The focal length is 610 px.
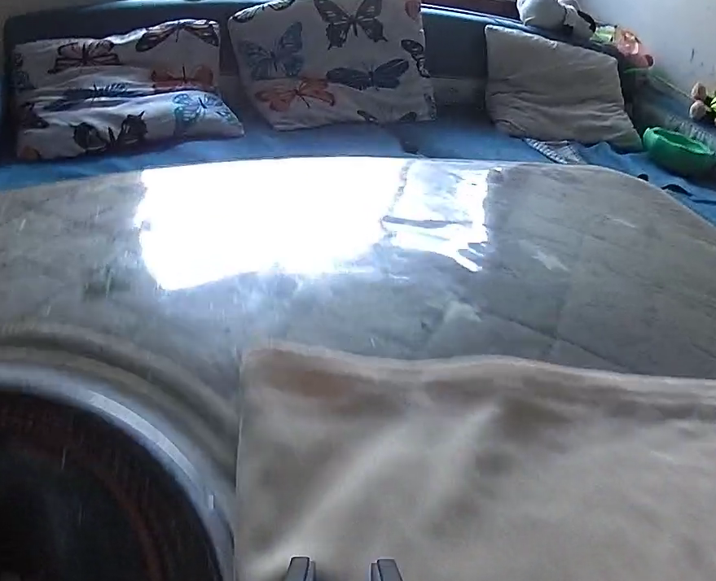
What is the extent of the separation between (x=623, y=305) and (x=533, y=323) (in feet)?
0.26

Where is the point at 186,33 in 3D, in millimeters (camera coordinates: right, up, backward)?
(-478, 771, -1607)

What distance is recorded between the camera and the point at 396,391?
0.23 meters

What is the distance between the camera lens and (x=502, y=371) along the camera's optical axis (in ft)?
0.81

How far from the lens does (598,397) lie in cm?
24.7

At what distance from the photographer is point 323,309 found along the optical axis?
0.29 metres

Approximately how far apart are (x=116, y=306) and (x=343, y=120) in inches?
61.08

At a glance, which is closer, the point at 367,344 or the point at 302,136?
the point at 367,344

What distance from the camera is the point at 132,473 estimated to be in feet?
0.65

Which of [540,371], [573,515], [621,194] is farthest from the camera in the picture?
[621,194]

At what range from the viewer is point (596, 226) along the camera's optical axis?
0.44 metres

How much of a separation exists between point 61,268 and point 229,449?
16.7 centimetres

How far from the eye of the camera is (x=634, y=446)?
0.739ft

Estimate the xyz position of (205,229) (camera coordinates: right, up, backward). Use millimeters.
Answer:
(-90, 38, -355)

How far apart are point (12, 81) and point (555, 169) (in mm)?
1543

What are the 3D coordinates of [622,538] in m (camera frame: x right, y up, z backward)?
(0.093, -0.081, -0.182)

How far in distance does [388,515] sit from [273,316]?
0.418ft

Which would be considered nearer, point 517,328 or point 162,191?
point 517,328

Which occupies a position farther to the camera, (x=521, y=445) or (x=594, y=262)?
(x=594, y=262)

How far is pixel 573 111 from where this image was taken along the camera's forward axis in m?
2.01

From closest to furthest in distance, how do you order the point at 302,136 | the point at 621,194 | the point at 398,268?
the point at 398,268
the point at 621,194
the point at 302,136

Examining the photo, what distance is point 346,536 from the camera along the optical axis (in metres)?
0.17

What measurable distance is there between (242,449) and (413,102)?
5.903ft
